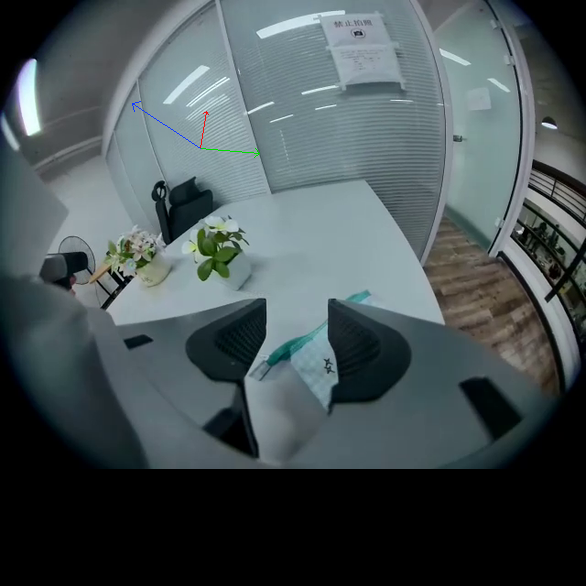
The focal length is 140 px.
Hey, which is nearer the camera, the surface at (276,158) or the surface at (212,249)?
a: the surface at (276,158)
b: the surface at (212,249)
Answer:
b
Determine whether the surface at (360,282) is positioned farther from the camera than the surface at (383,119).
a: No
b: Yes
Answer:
a
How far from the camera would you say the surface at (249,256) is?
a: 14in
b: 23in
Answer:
a
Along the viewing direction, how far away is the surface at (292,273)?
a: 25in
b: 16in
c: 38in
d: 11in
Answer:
d
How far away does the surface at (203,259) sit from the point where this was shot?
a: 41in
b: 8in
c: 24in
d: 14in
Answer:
b
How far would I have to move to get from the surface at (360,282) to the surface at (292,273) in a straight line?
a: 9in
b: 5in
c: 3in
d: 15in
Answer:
b
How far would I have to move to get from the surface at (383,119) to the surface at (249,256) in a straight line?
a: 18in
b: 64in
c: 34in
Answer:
c
